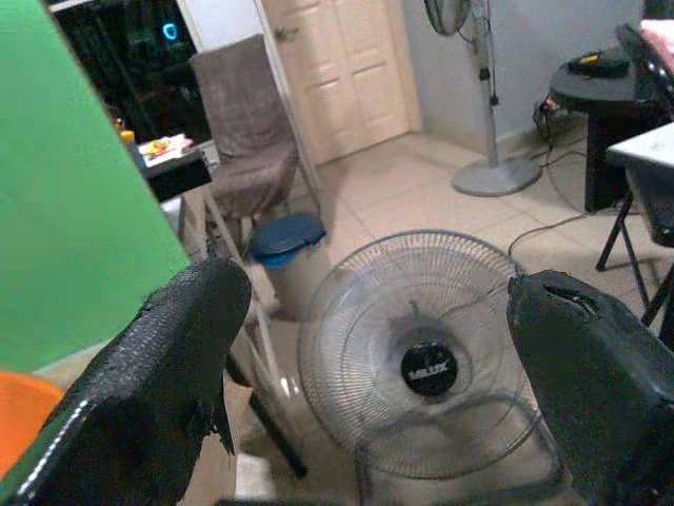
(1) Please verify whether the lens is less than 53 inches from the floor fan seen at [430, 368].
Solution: yep
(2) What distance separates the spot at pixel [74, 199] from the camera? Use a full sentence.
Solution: The spot at pixel [74, 199] is at a depth of 12.7 inches.
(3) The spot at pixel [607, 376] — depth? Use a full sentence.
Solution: Relative to the camera, the spot at pixel [607, 376] sits at a depth of 2.6 inches.
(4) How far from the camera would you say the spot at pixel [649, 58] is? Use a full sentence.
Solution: The spot at pixel [649, 58] appears at a camera distance of 26.2 inches.
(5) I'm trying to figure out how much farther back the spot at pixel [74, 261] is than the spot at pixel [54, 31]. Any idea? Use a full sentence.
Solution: Behind the spot at pixel [54, 31], at a greater camera distance, sits the spot at pixel [74, 261], by 2.4 inches.
